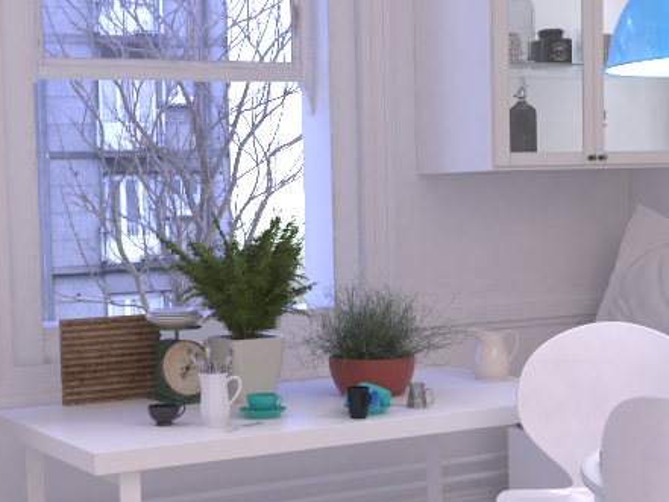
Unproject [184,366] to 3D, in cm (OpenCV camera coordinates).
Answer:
(-41, 31, 363)

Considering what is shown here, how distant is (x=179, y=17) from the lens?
427cm

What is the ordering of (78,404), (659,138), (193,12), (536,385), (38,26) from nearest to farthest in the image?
1. (536,385)
2. (78,404)
3. (38,26)
4. (193,12)
5. (659,138)

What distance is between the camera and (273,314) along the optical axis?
12.1 feet

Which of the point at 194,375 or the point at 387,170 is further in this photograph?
the point at 387,170

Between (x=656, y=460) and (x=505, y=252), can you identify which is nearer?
(x=656, y=460)

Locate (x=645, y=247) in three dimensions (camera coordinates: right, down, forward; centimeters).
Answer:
(107, -1, 484)

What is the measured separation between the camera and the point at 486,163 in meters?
4.28

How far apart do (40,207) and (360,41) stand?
11.1ft

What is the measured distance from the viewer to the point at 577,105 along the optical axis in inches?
175

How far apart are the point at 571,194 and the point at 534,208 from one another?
0.56 feet

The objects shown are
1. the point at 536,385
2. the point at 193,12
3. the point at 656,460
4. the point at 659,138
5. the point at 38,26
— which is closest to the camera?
the point at 656,460

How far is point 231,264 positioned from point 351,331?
1.57 ft

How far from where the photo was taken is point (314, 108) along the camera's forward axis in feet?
14.8

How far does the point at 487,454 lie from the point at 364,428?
1.52m

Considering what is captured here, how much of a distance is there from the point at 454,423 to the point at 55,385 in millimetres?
1222

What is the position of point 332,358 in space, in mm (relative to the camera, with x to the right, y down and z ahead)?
(-6, 295, 3699)

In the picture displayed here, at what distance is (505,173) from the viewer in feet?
15.7

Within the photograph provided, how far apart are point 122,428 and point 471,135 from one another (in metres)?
1.66

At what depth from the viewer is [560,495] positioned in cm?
330

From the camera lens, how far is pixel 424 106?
179 inches

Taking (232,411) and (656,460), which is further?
(232,411)

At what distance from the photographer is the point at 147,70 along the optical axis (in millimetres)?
4199
